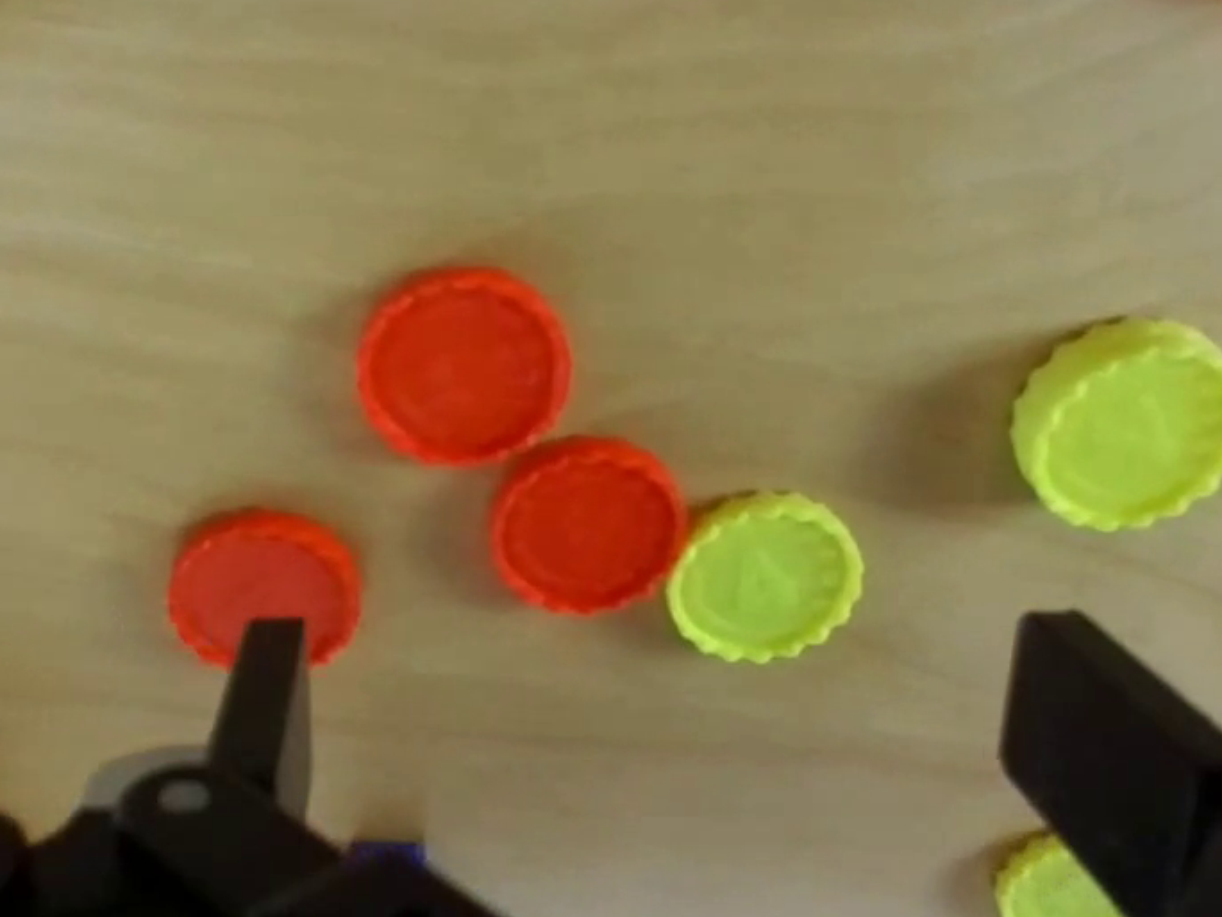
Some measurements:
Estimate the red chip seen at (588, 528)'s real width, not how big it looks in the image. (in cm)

3.2 cm

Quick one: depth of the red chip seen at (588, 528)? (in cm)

21.1 cm

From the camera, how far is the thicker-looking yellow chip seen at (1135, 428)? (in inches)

7.8 in

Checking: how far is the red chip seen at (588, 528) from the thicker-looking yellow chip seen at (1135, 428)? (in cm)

8.3 cm

